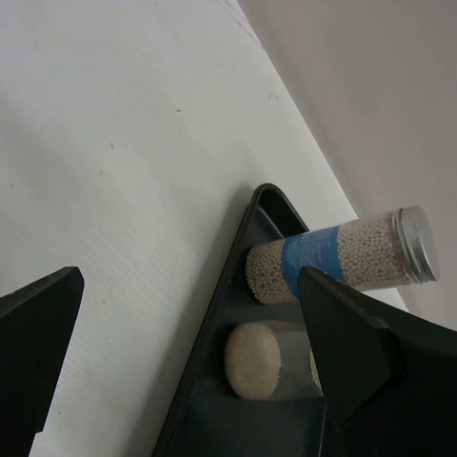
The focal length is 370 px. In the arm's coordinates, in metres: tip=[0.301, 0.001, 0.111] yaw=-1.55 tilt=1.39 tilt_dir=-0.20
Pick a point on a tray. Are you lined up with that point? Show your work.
Tray: at (210, 423)
Where the gripper would land if it went straight down: (60, 308)
Gap right in the image ≈ 0.130 m
Gap up in the image ≈ -0.066 m
Image right, in the arm's axes = (cos(yaw), sin(yaw)) = (cos(-1.55), sin(-1.55)) = (0.021, -1.000)
Image up, in the arm's axes = (-sin(yaw), cos(yaw)) = (1.000, 0.021)
Move = gap right × image right + gap up × image up = 0.130 × (0.021, -1.000) + (-0.066) × (1.000, 0.021) = (-0.063, -0.131) m
New position = tip + move = (0.301, 0.001) + (-0.063, -0.131) = (0.238, -0.130) m
Distance to move = √((-0.063)² + (-0.131)²) = 0.145 m
Lined up (within 0.02 m)? 0.145 ≥ 0.02, so no
